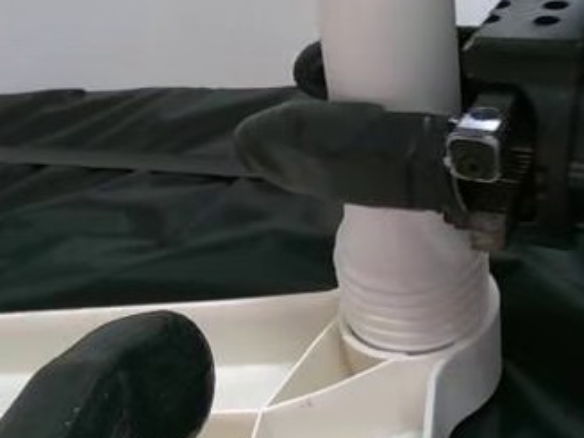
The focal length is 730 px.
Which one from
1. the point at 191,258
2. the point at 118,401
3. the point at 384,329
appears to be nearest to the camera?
the point at 118,401

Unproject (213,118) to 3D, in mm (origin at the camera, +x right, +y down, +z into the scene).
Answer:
(-52, -66, 488)

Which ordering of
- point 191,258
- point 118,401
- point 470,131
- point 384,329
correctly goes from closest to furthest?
point 118,401, point 470,131, point 384,329, point 191,258

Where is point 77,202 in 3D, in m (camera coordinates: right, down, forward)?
(-0.124, -0.009, 0.430)

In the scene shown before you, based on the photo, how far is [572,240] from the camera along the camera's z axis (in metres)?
0.195

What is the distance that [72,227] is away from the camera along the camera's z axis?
0.406 meters

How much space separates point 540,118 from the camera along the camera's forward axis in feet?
0.589

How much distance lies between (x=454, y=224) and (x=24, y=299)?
0.234 meters

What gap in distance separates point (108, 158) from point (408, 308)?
296mm

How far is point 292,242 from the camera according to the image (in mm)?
341

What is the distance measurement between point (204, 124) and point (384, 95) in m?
0.305

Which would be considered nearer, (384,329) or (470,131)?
(470,131)

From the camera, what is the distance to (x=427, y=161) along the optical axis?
0.608 ft

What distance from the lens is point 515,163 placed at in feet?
0.592

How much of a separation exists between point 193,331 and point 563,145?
118mm

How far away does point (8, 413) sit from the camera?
0.073 m

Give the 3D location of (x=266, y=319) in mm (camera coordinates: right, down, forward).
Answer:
(-9, 37, 273)

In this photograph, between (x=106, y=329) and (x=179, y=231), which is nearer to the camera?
(x=106, y=329)

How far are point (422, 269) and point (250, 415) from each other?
6.9 centimetres

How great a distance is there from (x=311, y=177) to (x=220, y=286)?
124 mm

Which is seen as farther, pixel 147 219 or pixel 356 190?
pixel 147 219

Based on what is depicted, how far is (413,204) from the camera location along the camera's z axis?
7.75 inches

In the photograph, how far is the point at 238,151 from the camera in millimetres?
232
